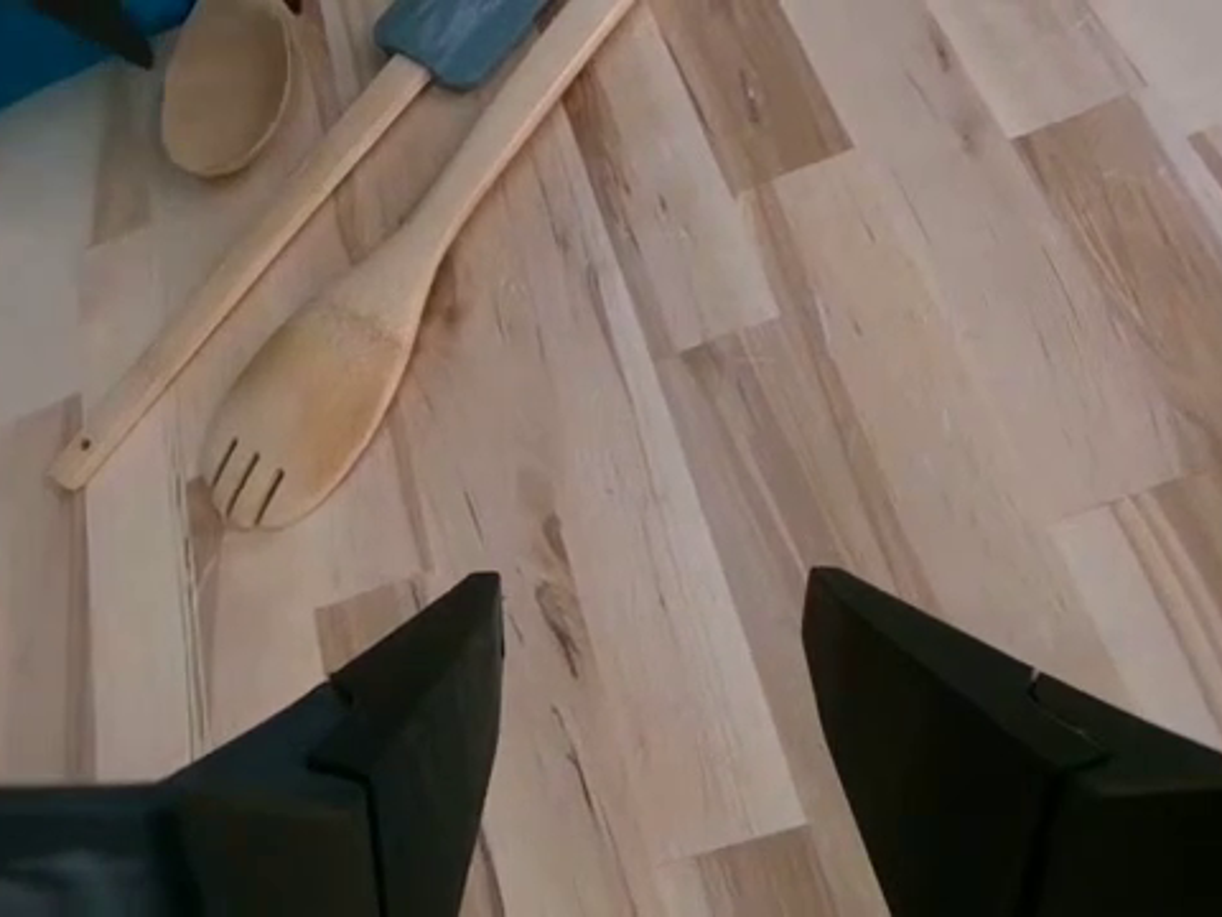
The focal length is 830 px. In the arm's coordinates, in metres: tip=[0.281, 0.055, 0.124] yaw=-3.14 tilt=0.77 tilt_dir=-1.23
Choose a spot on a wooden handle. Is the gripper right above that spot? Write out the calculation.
Wooden handle: pixel (400, 80)
Going straight down, the gripper lands at: (776, 682)
Error right in the picture ~ -0.129 m
Error up in the picture ~ 0.236 m
Picture right, in the arm's axes = (cos(yaw), sin(yaw)) = (cos(-3.14), sin(-3.14)) = (-1.000, -0.002)
Picture up, in the arm's axes = (-sin(yaw), cos(yaw)) = (0.002, -1.000)
Move = error right * picture right + error up * picture up = -0.129 * (-1.000, -0.002) + 0.236 * (0.002, -1.000) = (0.129, -0.236) m
Target = tip + move = (0.281, 0.055) + (0.129, -0.236) = (0.410, -0.181) m
Distance to move = sqrt(0.129**2 + (-0.236)**2) = 0.269 m
Lined up (within 0.02 m)? 0.269 >= 0.02, so no
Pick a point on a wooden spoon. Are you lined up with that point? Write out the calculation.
Wooden spoon: pixel (230, 64)
Going straight down, the gripper lands at: (776, 682)
Error right in the picture ~ -0.216 m
Error up in the picture ~ 0.268 m
Picture right, in the arm's axes = (cos(yaw), sin(yaw)) = (cos(-3.14), sin(-3.14)) = (-1.000, -0.002)
Picture up, in the arm's axes = (-sin(yaw), cos(yaw)) = (0.002, -1.000)
Move = error right * picture right + error up * picture up = -0.216 * (-1.000, -0.002) + 0.268 * (0.002, -1.000) = (0.217, -0.268) m
Target = tip + move = (0.281, 0.055) + (0.217, -0.268) = (0.498, -0.213) m
Distance to move = sqrt(0.217**2 + (-0.268)**2) = 0.345 m
Lined up (within 0.02 m)? 0.345 >= 0.02, so no
